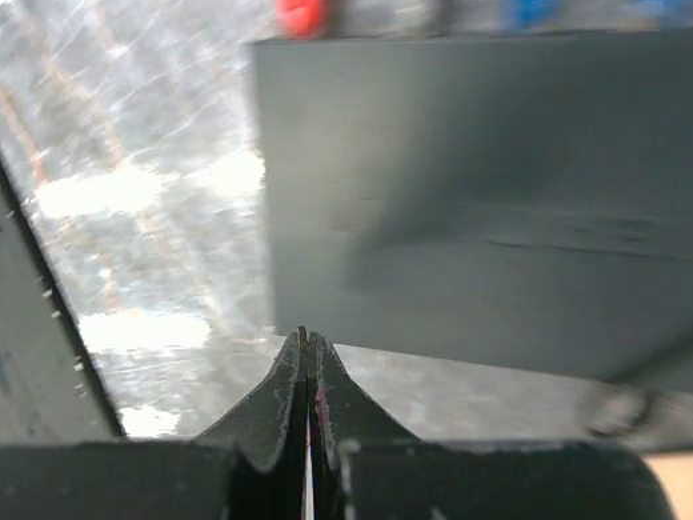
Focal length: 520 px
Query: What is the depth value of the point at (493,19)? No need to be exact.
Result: 15 centimeters.
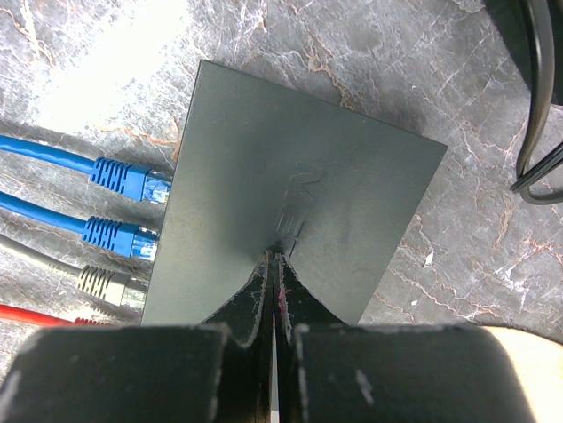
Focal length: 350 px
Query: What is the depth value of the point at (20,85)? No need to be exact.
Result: 14 centimeters.
